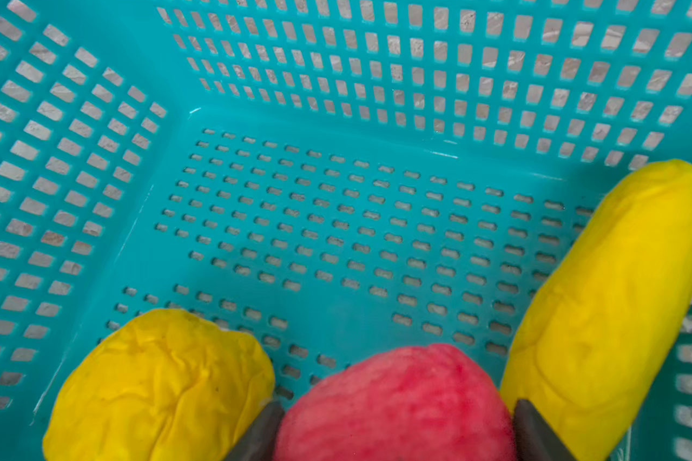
From the camera's view, which side of the round crinkled yellow fruit located at [157, 420] should you push, right or left, to slide it away from the round pink-red toy fruit located at [399, 459]?
a) right
b) left
a)
If paper is unrolled rightward across the image from beyond both, which of the long smooth yellow fruit located at [607, 313] or the round crinkled yellow fruit located at [157, 420] vanishes under it first?
a) the round crinkled yellow fruit
b) the long smooth yellow fruit
a)
Taking image rows numbered from the bottom, is the row of the long smooth yellow fruit located at [607, 313] minus the row of the round pink-red toy fruit located at [399, 459] negative or positive?
a) negative
b) positive
b)
If the image were flipped only top to bottom, which side of the long smooth yellow fruit located at [607, 313] would the round pink-red toy fruit located at [399, 459] be on, left or right?
a) left
b) right
a)
Suppose a radar at the camera lens pinged once. Would the echo off the round pink-red toy fruit located at [399, 459] arrive after the echo off the long smooth yellow fruit located at [607, 313]?
a) no
b) yes
a)
Cutting a taut straight cable from the camera to each object, which object, the round crinkled yellow fruit located at [157, 420] or the round pink-red toy fruit located at [399, 459], gets the longer cable?
a) the round pink-red toy fruit
b) the round crinkled yellow fruit
b)
